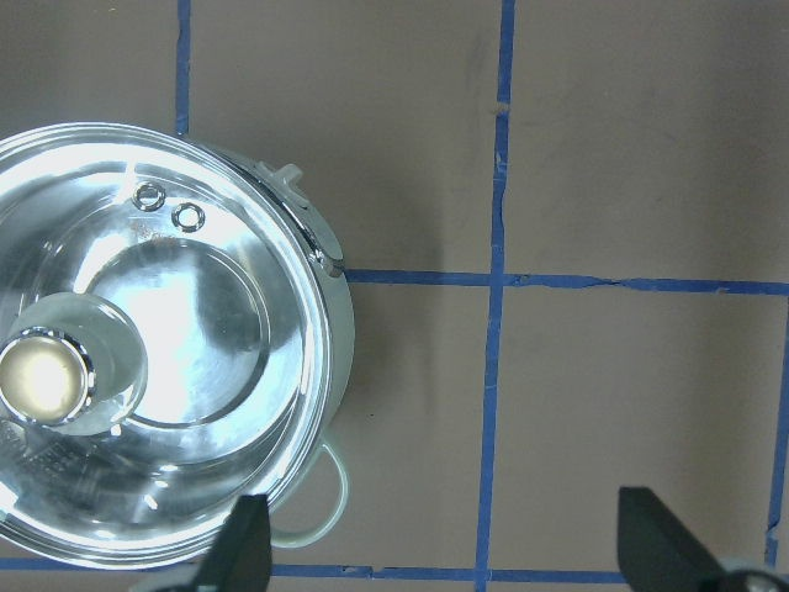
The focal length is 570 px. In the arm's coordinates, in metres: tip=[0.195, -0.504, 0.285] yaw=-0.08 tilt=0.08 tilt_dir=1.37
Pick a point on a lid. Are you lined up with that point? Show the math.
Lid: at (125, 215)
Where the gripper would land: (411, 366)
Error right in the picture ≈ -0.185 m
Error up in the picture ≈ 0.112 m
Picture right, in the arm's axes = (cos(yaw), sin(yaw)) = (cos(-0.08), sin(-0.08)) = (0.997, -0.080)
Picture up, in the arm's axes = (-sin(yaw), cos(yaw)) = (0.080, 0.997)
Move = error right · picture right + error up · picture up = -0.185 · (0.997, -0.080) + 0.112 · (0.080, 0.997) = (-0.175, 0.126) m
Goal = tip + move = (0.195, -0.504) + (-0.175, 0.126) = (0.020, -0.378) m
Length of the move = √((-0.175)² + 0.126²) = 0.216 m
Lined up (within 0.02 m)? 0.216 ≥ 0.02, so no
